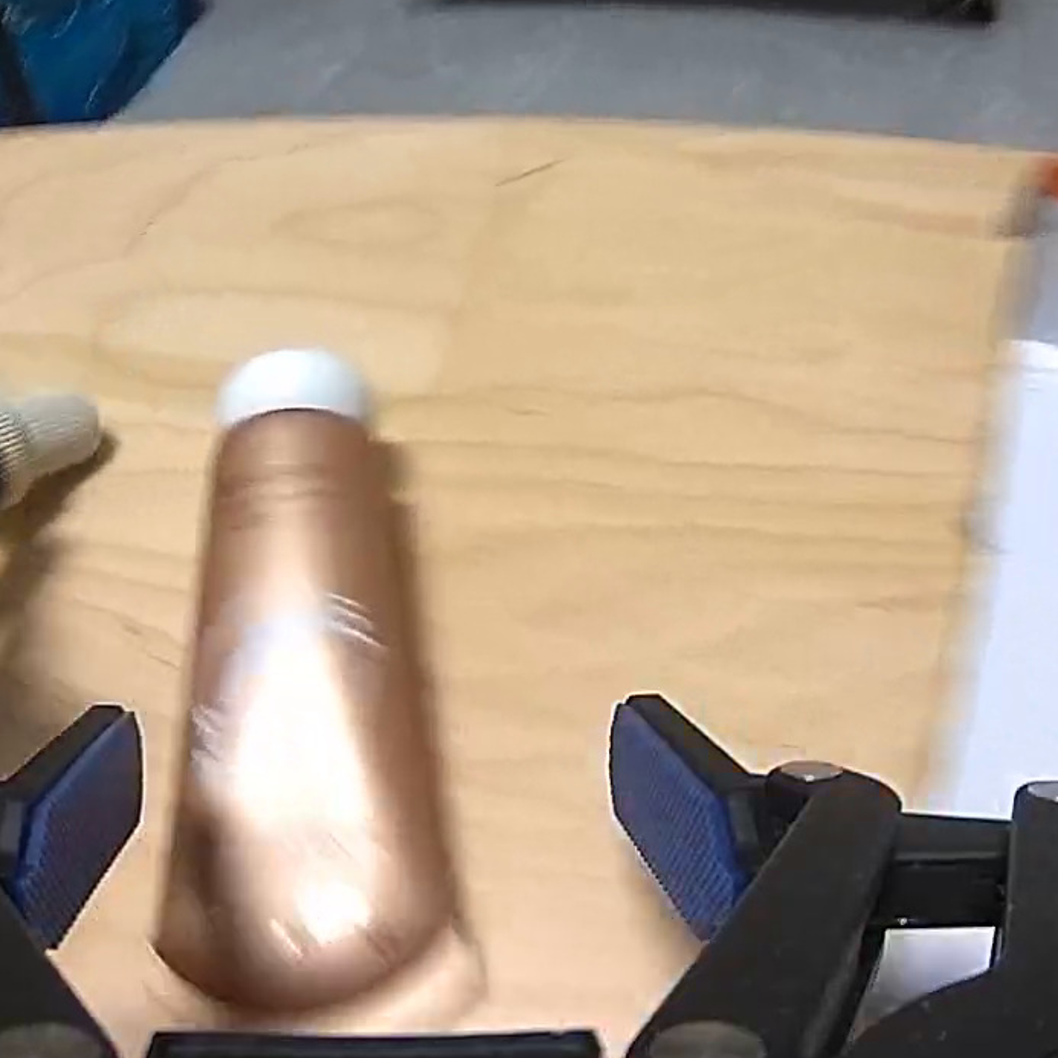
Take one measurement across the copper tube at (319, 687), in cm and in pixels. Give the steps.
True size: about 4.2 cm
Opposite edges: (188, 671), (433, 701)
Size in the image = sqrt((433 - 188)^2 + (701 - 671)^2) = 247 px
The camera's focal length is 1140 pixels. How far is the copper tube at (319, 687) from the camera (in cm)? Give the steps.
Distance = focal length * true size / size in the image = 1140 * 4.2 / 247 = 19.4 cm
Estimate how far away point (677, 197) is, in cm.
29.0
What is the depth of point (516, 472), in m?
0.236
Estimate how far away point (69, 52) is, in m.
1.074
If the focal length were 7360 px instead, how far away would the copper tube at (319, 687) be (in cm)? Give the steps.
Distance = focal length * true size / size in the image = 7360 * 4.2 / 247 = 125.1 cm
